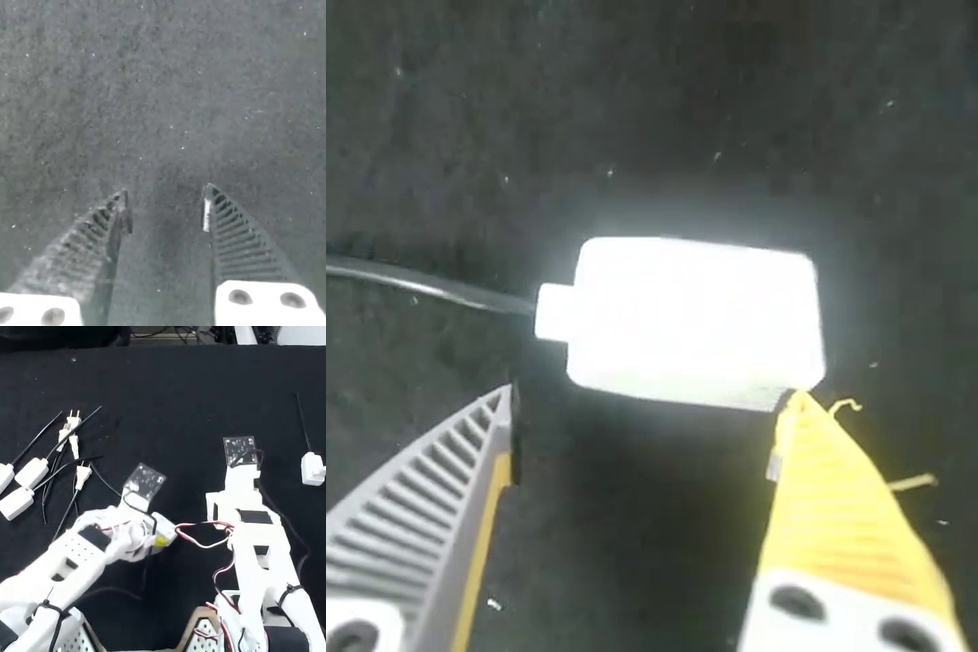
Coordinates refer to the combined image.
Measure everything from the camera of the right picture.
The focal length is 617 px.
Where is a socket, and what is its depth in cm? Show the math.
Location: (690, 318)
Edges: (673, 401), (691, 240)
Size in pixels = √((691 − 673)² + (401 − 240)²) = 162 px
Real size ≈ 3.5 cm
Depth = focal length × real size ÷ size in pixels = 617 × 3.5 ÷ 162 = 13.3 cm
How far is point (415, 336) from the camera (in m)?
0.15
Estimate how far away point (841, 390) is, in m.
0.15
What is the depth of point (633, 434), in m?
0.15
